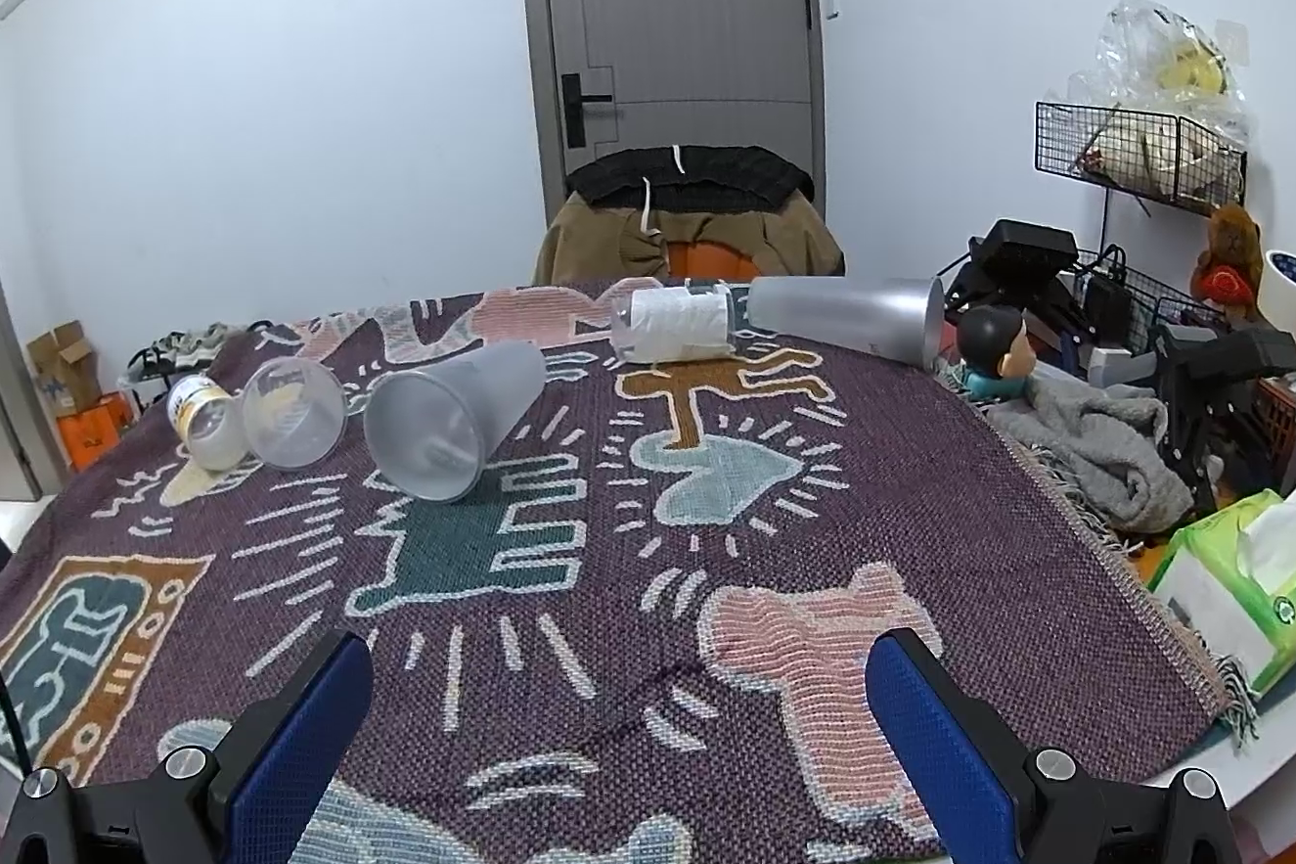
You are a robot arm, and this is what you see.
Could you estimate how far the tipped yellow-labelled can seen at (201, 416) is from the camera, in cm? 40.3 centimeters.
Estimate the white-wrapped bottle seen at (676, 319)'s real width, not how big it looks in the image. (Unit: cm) 6.5 centimeters.
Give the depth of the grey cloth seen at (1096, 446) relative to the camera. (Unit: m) 0.305 meters.
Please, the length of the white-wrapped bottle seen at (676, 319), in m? 0.102 meters.
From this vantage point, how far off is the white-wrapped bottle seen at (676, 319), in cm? 49.3 centimeters.
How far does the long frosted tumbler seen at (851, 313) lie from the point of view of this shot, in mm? 498 millimeters.
